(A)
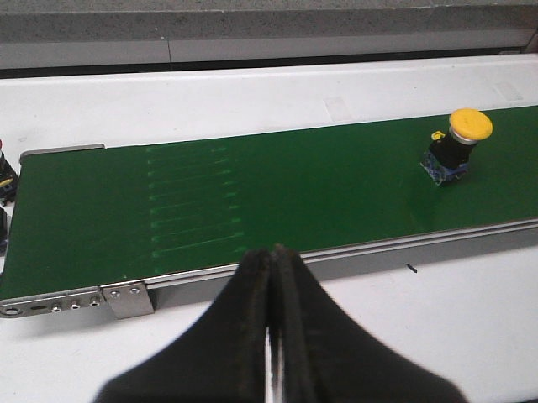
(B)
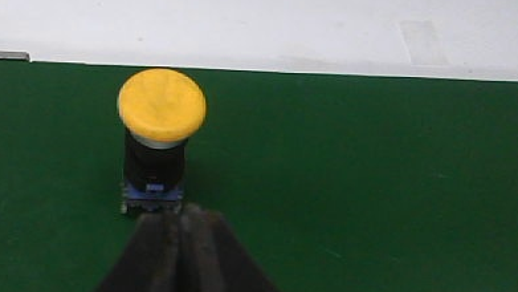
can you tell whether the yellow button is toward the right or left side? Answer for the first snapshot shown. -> Right.
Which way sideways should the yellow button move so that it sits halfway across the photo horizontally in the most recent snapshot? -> Right.
